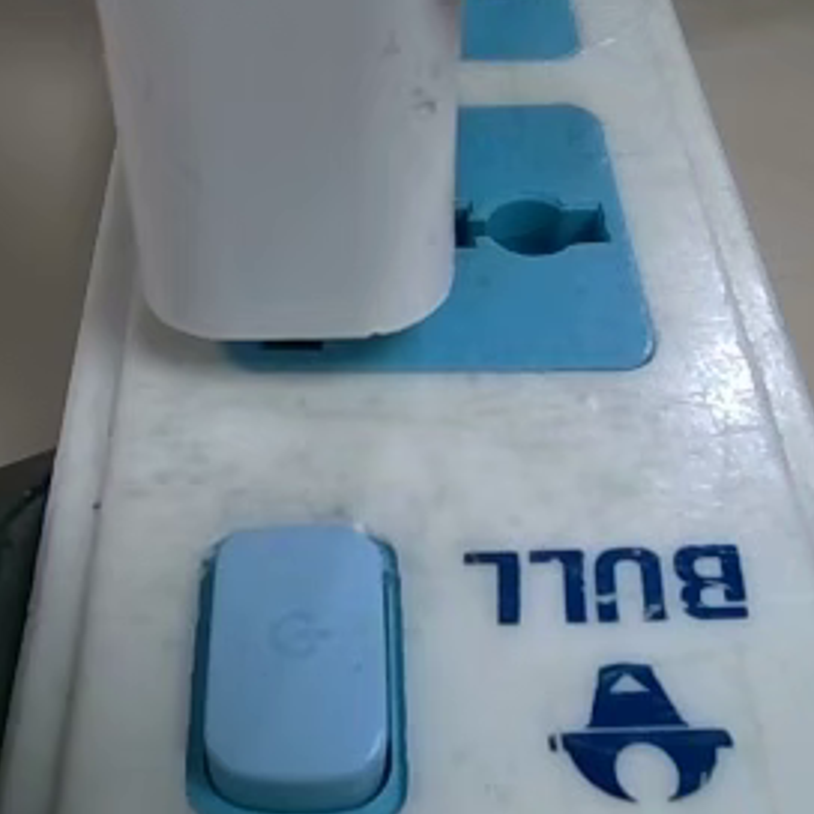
1. If the blue printed logo and the pale blue switch got mixed up and traded places, where would the blue printed logo sit relative to the pale blue switch afterward, left or right?
left
2. To keep the blue printed logo from colliding with the pale blue switch, which sideways direction in the image should it not be moved, left or right?
left
